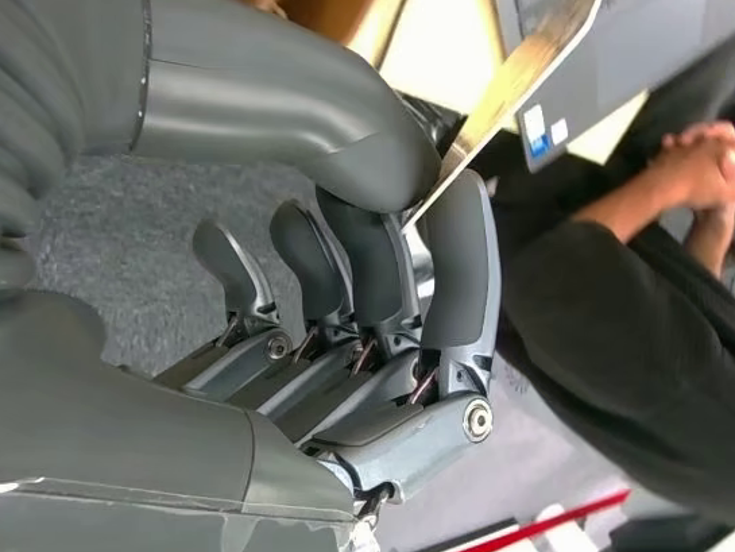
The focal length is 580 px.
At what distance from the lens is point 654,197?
56.8 centimetres

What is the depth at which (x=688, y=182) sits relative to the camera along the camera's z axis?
1.863 ft

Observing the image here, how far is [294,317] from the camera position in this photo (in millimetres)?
1614

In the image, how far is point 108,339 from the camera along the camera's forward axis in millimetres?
1390

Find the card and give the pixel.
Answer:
(519,92)
